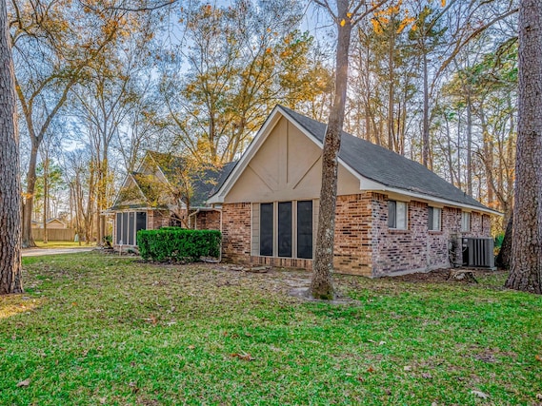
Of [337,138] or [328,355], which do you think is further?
[337,138]

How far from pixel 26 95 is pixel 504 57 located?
24.3 m

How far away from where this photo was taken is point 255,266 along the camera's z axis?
1118 cm

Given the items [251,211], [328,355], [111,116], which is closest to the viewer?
[328,355]

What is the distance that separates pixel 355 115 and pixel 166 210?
14.0 metres

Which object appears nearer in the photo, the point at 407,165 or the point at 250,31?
the point at 407,165

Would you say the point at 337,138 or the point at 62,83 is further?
the point at 62,83

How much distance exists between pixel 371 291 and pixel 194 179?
1052 cm

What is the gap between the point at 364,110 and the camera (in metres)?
22.4

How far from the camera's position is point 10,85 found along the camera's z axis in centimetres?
611

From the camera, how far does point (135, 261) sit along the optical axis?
12.6 metres

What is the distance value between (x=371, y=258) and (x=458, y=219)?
22.8ft

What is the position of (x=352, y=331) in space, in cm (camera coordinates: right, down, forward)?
(101, 158, 425)

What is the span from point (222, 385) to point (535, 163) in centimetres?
728

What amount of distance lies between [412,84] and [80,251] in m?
21.6

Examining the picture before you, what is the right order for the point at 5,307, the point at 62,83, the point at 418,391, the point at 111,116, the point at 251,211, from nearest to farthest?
the point at 418,391
the point at 5,307
the point at 251,211
the point at 62,83
the point at 111,116

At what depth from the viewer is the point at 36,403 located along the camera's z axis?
251 centimetres

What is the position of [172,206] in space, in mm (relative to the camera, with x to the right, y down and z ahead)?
(-4502, 175, 16152)

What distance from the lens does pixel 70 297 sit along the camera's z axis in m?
6.07

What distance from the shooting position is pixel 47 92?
67.3ft

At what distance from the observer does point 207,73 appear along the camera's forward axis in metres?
21.0

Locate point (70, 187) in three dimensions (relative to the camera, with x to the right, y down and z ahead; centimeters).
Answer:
(-2050, -156, 3621)

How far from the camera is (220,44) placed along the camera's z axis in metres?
20.8
